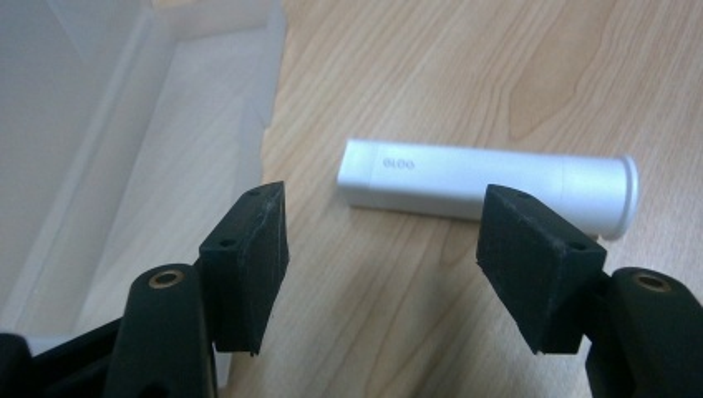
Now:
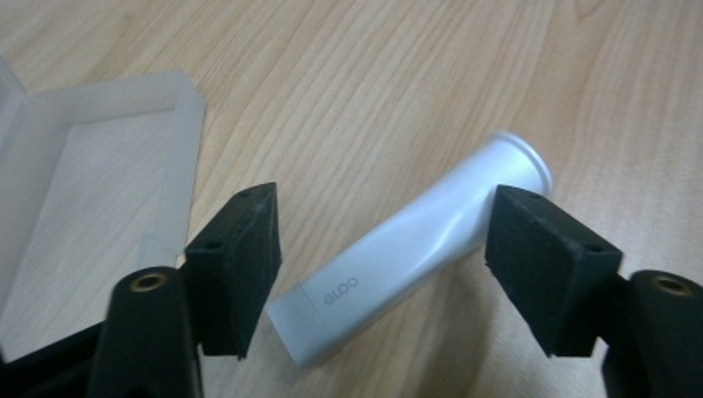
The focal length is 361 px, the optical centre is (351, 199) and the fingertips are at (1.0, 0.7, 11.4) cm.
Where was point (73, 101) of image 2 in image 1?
[185, 18]
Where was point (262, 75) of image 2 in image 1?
[334, 1]
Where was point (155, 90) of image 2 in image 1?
[249, 9]
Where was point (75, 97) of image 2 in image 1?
[187, 14]
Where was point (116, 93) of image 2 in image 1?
[219, 10]
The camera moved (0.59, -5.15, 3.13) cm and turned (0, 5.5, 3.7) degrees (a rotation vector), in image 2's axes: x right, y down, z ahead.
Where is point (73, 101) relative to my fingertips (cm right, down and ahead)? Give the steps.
In image 1: (185, 18)
Lens distortion: small
Corrected for the turn = (185, 18) rotated by (0, -5.5, -3.7) degrees = (129, 21)
Shift in y = 21 - 101 = -80 px
Pixels from centre = 21 - 199 = -178 px
Depth = (focal length * move down - pixels from centre * move ahead) / shift = (361 * (-5.15) - (-178) * 3.13) / (-80) = (-1859.15 - (-557.14)) / (-80) = -1302.01 / (-80) = 16.3 cm
Right of the camera = (x - centre x) * depth / focal length = (73 - 351) * 16.3 / 361 = -12.6 cm
Down from the camera = (y - centre y) * depth / focal length = (101 - 199) * 16.3 / 361 = -4.4 cm
Offset = (right, down, depth) - fingertips = (-12.6, -4.4, 16.3) - (1.0, 0.7, 11.4) = (-13.6, -5.1, 4.9) cm
If I closed now, would that point be between the fingertips? no
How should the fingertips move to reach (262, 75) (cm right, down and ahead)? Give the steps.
In image 1: (334, 1)
Lens distortion: small
Corrected for the turn = (334, 1) rotated by (0, -5.5, -3.7) degrees = (286, 1)
Shift in y = 1 - 75 = -74 px
Pixels from centre = 1 - 199 = -198 px
Depth = (focal length * move down - pixels from centre * move ahead) / shift = (361 * (-5.15) - (-198) * 3.13) / (-74) = (-1859.15 - (-619.74)) / (-74) = -1239.41 / (-74) = 16.7 cm
Right of the camera = (x - centre x) * depth / focal length = (262 - 351) * 16.7 / 361 = -4.1 cm
Down from the camera = (y - centre y) * depth / focal length = (75 - 199) * 16.7 / 361 = -5.7 cm
Offset = (right, down, depth) - fingertips = (-4.1, -5.7, 16.7) - (1.0, 0.7, 11.4) = (-5.1, -6.4, 5.3) cm
If I closed now, would that point be between the fingertips? no
